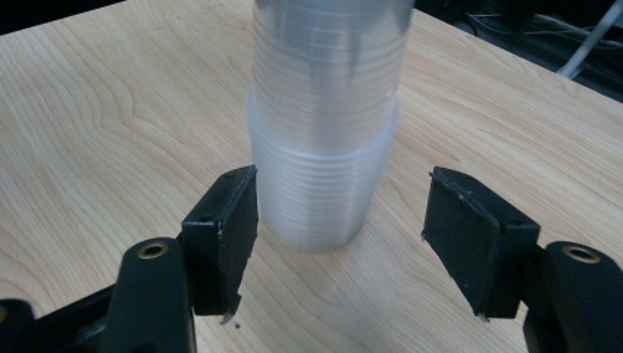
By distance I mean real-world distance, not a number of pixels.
### How far from the spot at pixel [362, 62] is the spot at pixel [80, 174]?
0.22 m

### Compute the depth of the spot at pixel [246, 128] in camera coordinates.
0.26 m

### For my depth test, please say which of the spot at pixel [80, 174] and the spot at pixel [385, 111] is the farther object.
The spot at pixel [80, 174]

